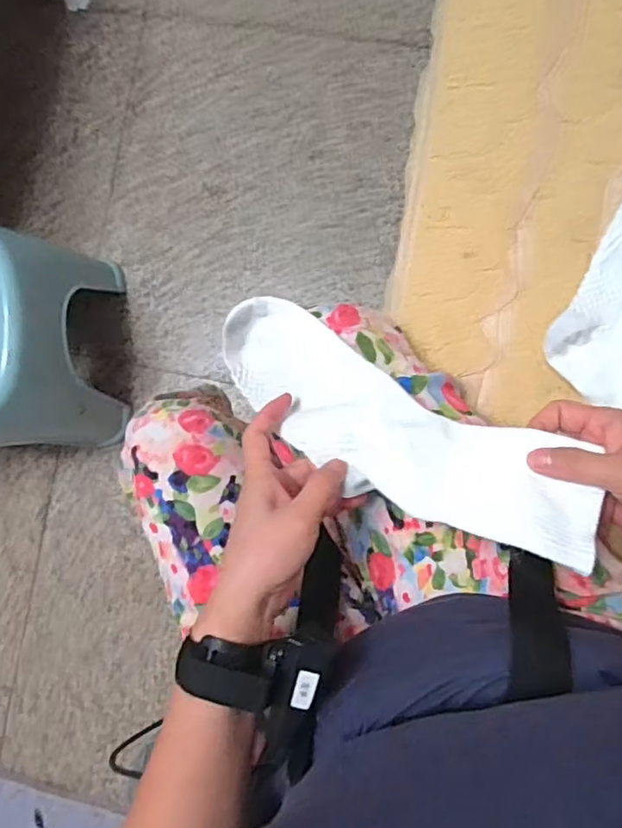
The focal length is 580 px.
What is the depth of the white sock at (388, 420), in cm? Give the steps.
Edges: (222, 352), (596, 530)
Real size ≈ 29.0 cm
Apparent size = sqrt((596 - 222)^2 + (530 - 352)^2) = 414 px
Distance from the camera = focal length * real size / apparent size = 580 * 29.0 / 414 = 40.6 cm
